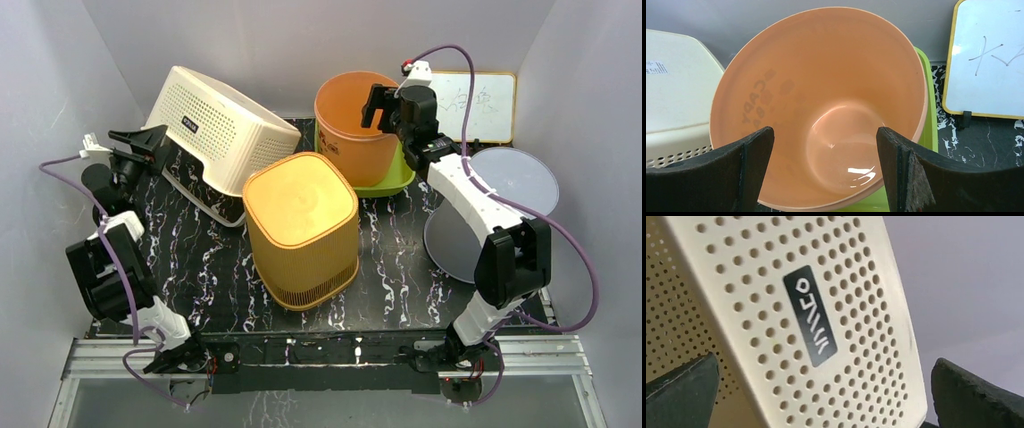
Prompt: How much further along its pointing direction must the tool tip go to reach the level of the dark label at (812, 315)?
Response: 5.3 cm

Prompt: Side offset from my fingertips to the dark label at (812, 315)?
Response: left: 0.7 cm

